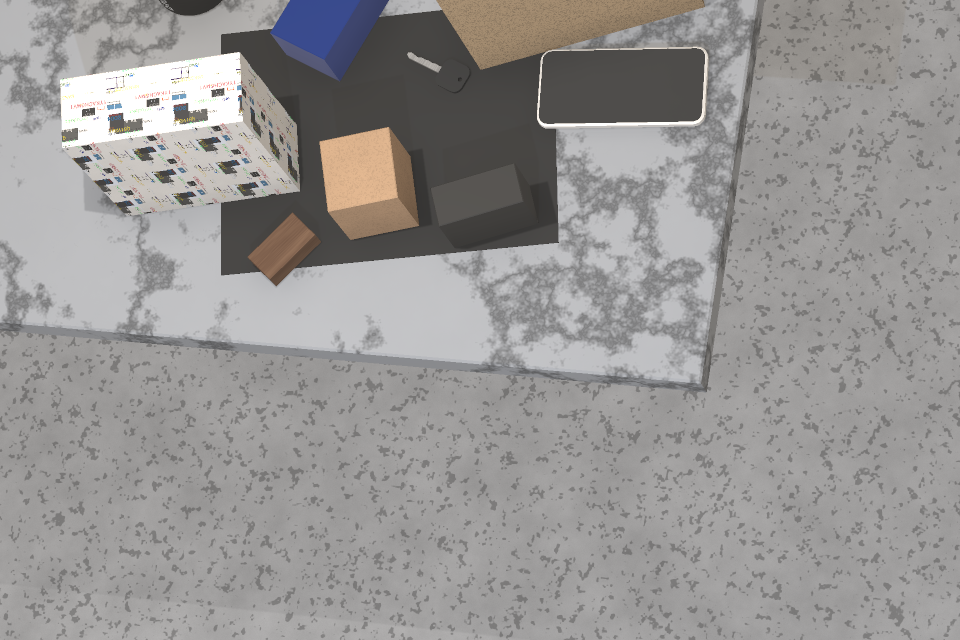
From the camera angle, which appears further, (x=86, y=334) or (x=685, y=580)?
(x=685, y=580)

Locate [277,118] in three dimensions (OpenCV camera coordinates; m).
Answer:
(-0.172, -0.171, 3.492)

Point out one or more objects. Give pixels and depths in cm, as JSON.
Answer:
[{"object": "phone", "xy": [623, 87], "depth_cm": 348.8}, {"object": "block", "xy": [284, 249], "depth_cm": 350.2}]

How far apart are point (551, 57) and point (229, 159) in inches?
11.45

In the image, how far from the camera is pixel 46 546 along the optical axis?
426.0cm

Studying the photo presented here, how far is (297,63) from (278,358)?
739 millimetres

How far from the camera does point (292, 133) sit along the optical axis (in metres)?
3.537

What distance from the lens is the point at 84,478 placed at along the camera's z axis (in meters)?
4.273

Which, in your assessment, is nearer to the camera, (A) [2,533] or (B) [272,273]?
(B) [272,273]

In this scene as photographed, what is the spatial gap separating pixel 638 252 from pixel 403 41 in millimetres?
292

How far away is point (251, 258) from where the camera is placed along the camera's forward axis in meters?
3.506

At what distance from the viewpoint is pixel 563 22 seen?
3475 mm

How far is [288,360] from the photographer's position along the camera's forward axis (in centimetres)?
426.0

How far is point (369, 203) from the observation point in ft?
11.279

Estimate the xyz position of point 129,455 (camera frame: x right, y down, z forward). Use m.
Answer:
(-0.363, 0.140, 4.269)

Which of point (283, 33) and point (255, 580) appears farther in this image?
point (255, 580)

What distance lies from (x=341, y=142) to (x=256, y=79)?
0.294 feet

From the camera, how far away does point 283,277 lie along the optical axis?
351.3 cm
